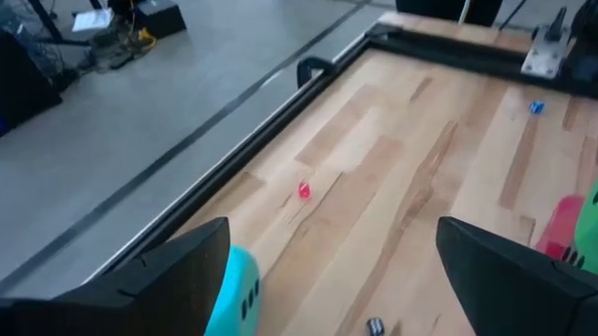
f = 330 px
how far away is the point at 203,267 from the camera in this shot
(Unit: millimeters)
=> 85
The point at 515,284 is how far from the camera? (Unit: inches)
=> 2.8
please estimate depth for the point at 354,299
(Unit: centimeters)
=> 32.9
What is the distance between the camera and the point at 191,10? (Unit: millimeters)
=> 3285
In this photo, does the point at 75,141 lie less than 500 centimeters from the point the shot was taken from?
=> yes
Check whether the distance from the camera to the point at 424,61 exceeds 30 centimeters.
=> yes
